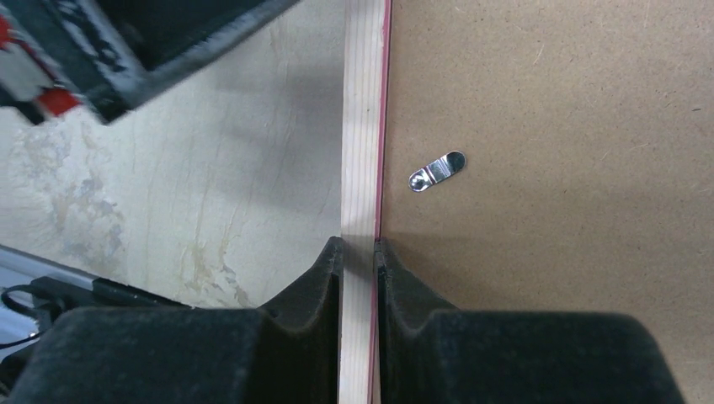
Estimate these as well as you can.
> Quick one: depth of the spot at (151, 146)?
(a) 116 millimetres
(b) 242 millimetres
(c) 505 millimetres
b
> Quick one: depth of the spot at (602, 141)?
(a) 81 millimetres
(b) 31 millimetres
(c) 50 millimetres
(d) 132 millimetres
d
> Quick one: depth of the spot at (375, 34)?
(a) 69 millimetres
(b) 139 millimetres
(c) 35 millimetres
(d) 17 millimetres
b
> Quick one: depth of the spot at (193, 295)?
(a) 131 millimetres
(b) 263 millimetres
b
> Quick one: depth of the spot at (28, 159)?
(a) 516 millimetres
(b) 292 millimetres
b
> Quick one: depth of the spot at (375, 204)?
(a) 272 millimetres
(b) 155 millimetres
b
